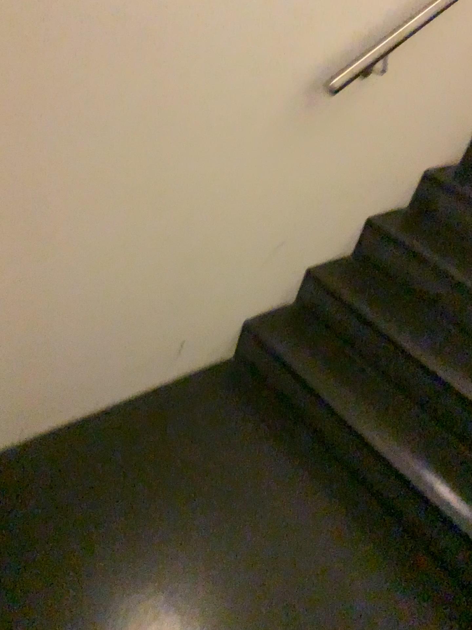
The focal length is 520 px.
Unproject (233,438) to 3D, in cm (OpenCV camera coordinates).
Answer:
(-1, 41, 166)

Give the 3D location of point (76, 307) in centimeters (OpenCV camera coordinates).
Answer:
(-41, 0, 134)

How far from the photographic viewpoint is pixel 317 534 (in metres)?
1.47

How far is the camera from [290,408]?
5.93 ft

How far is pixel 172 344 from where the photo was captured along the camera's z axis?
67.4 inches

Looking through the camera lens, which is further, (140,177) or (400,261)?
(400,261)

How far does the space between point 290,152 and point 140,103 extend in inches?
21.0

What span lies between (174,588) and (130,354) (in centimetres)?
66

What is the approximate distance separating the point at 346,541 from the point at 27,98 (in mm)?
1350

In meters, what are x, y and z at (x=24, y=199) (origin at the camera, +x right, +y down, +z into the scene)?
(-0.42, -0.22, 1.05)

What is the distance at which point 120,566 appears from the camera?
128 centimetres

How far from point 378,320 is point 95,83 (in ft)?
3.95

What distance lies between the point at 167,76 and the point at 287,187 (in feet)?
1.94

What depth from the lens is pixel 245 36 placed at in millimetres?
1146

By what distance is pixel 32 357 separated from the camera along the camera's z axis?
1347 mm

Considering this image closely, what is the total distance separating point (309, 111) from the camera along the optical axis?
1424 mm

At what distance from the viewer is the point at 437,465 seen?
152 centimetres

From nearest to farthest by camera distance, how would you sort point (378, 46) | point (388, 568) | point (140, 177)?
1. point (140, 177)
2. point (378, 46)
3. point (388, 568)

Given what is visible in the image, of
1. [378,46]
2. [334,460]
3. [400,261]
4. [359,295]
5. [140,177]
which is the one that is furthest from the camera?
[400,261]

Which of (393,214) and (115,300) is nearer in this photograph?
(115,300)

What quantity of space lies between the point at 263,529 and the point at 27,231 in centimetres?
99

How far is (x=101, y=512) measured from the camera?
138 cm

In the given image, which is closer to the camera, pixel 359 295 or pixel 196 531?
pixel 196 531
